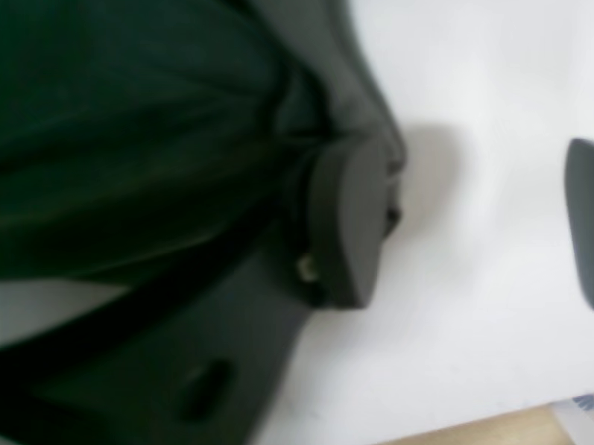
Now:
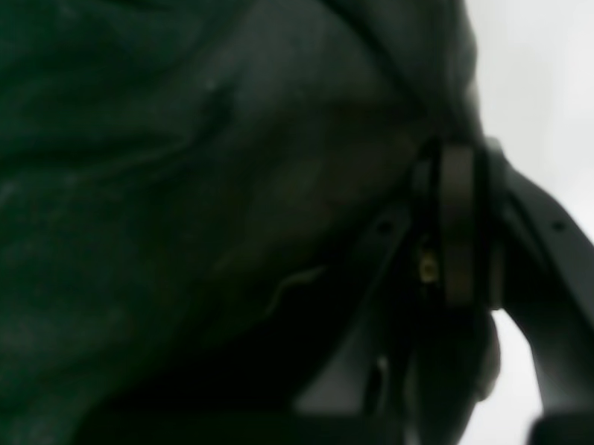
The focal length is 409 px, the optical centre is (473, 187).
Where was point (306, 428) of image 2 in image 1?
on the gripper
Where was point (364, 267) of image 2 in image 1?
on the gripper
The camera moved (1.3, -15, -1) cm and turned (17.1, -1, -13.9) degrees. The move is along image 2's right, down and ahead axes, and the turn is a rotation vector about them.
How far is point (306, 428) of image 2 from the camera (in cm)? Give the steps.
Match in image 1: it moves with the camera, so can't triangulate
Depth by eye ≈ 3.9 cm
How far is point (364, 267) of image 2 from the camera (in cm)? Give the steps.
Match in image 1: it moves with the camera, so can't triangulate
Depth by eye ≈ 7.6 cm
